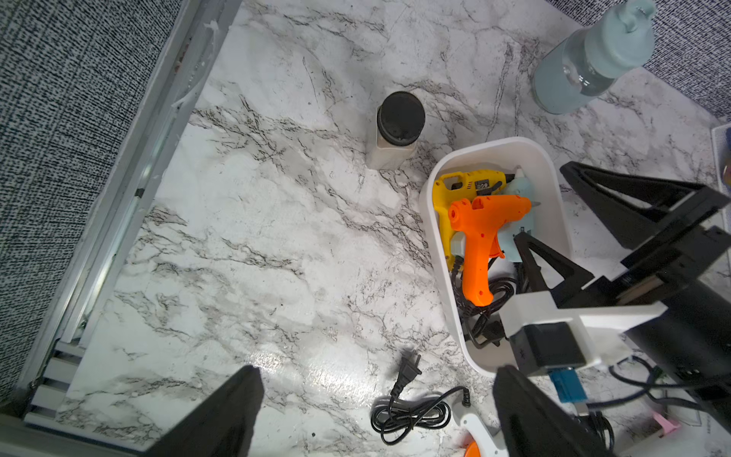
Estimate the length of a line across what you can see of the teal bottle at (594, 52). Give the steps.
Physical size ≈ 6.8 cm
Opposite edges: (579, 30), (614, 80)
Size in the image = √((614 − 579)² + (80 − 30)²) = 61 px
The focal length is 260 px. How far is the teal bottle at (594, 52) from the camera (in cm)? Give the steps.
Depth = focal length × physical size ÷ size in the image = 260 × 6.8 ÷ 61 = 29.0 cm
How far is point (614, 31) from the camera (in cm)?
26.6
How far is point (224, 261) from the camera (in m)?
0.300
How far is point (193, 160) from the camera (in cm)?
29.5
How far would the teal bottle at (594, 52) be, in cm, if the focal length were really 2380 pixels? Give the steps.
Depth = focal length × physical size ÷ size in the image = 2380 × 6.8 ÷ 61 = 265.3 cm
